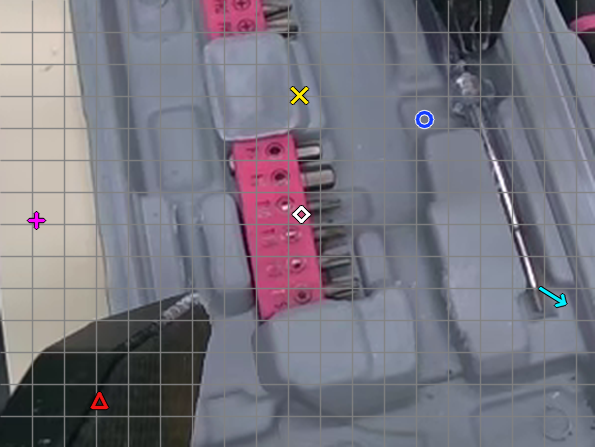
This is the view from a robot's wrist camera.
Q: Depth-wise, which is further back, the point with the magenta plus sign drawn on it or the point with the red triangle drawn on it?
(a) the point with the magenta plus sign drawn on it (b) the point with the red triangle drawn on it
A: a
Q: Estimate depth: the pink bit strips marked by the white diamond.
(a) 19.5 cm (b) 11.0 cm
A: a
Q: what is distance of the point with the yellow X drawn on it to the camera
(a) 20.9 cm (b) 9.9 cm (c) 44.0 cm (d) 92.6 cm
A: a
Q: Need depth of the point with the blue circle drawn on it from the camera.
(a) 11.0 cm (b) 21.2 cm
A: b
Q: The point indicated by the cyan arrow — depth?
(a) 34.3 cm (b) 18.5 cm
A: b
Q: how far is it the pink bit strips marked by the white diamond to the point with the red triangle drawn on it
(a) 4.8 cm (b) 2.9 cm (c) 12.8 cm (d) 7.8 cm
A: c
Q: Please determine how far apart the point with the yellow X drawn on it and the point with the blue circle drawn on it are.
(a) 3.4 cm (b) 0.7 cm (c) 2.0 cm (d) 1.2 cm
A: a
